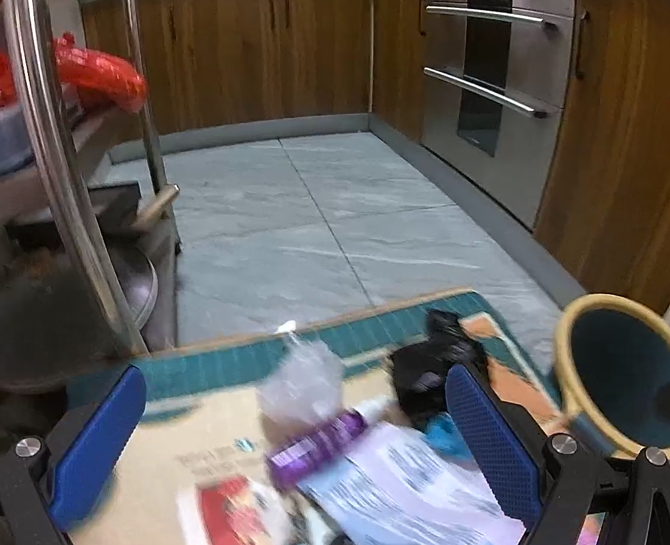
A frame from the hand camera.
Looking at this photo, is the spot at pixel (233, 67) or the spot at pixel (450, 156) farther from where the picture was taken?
In terms of distance to the camera, between the spot at pixel (233, 67) and the spot at pixel (450, 156) the larger belongs to the spot at pixel (233, 67).

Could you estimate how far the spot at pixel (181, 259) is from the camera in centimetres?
The picture puts the spot at pixel (181, 259) at a depth of 88.3 cm.

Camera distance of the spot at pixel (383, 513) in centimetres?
By my estimate, the spot at pixel (383, 513) is 22.0 cm from the camera.

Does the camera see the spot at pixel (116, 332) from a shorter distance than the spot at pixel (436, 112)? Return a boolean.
true

